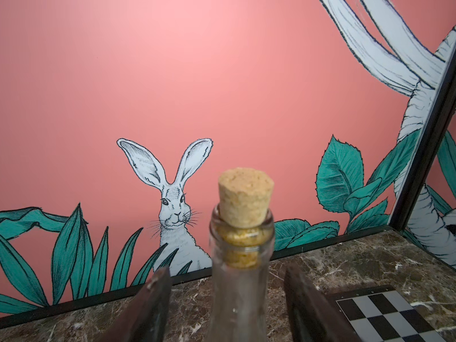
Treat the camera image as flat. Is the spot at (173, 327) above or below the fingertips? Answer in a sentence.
The spot at (173, 327) appears below the fingertips in the camera image.
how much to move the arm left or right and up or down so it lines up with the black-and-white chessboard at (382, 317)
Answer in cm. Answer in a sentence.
Go 26.5 centimetres right and 27.0 centimetres down.
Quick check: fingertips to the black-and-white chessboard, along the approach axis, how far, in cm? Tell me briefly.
Approx. 11.6 centimetres.
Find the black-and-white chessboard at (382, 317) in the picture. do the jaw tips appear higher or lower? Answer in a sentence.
The jaw tips are higher in the picture.
